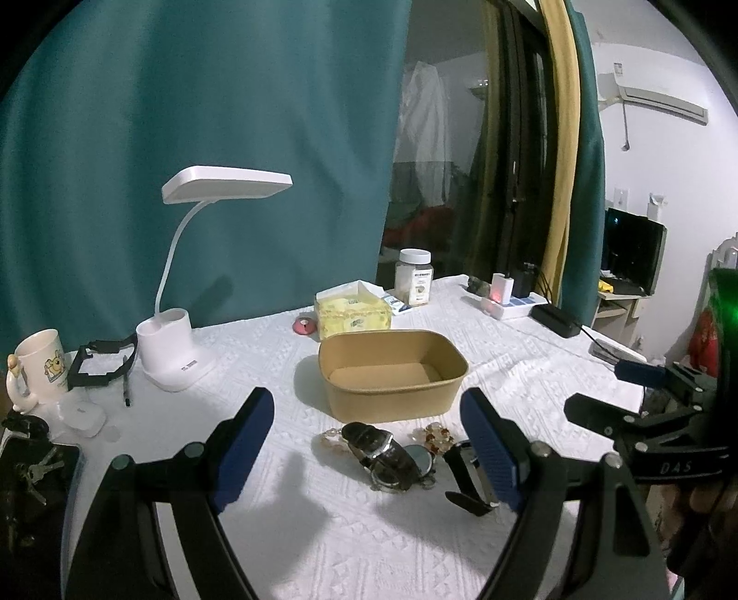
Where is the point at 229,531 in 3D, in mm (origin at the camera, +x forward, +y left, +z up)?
(160, 110, -175)

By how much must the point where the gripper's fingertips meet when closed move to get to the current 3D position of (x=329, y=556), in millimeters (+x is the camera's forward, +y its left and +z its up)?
(25, 28, -147)

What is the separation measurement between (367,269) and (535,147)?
106.3 cm

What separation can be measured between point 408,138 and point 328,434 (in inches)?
59.90

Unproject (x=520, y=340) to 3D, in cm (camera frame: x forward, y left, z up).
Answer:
(47.3, -29.0, -4.7)

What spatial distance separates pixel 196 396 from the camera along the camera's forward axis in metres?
0.303

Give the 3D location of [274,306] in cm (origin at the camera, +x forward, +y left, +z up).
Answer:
(53.2, 17.8, 1.7)

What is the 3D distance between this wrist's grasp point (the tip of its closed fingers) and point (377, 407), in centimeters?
16.5

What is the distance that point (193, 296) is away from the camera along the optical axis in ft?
1.416

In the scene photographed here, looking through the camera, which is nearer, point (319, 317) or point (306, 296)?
point (319, 317)

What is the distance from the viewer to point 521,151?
922 mm

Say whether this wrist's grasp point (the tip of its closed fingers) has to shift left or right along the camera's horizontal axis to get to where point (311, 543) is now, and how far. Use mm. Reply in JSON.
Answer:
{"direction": "left", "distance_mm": 42}

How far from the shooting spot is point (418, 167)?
135.6cm

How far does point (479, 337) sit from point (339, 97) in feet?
1.608

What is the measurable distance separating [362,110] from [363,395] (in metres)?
0.455

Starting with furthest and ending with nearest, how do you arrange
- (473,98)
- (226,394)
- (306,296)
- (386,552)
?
(473,98)
(306,296)
(226,394)
(386,552)

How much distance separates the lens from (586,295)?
0.897 m

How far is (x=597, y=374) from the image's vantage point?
36.2 centimetres

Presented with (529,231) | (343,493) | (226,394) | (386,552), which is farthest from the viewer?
(529,231)

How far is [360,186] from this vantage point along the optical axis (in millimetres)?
474

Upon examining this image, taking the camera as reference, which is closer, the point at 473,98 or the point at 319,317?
the point at 319,317

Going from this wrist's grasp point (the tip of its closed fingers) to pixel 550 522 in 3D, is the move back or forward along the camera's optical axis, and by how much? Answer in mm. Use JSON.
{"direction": "back", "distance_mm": 87}

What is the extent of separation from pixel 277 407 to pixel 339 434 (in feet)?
0.272

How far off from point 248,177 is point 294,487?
27.8cm

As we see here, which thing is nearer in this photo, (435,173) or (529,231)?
(529,231)

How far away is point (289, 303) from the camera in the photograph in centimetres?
54.5

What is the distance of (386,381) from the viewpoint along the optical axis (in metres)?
0.358
